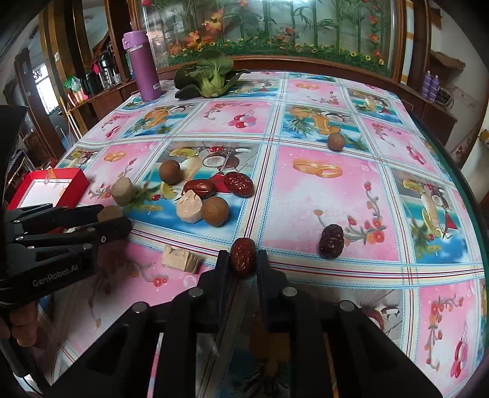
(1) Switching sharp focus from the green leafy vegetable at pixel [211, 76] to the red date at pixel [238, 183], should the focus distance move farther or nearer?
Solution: nearer
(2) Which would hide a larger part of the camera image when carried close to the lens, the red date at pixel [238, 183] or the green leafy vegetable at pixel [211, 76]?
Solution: the green leafy vegetable
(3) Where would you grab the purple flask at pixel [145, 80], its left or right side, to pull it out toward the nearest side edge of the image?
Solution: left
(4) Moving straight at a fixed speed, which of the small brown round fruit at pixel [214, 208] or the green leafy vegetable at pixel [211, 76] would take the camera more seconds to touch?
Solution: the green leafy vegetable
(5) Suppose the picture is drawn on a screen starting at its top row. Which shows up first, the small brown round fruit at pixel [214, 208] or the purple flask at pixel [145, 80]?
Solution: the purple flask
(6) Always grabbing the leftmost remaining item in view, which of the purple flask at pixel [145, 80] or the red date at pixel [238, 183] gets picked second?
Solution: the red date
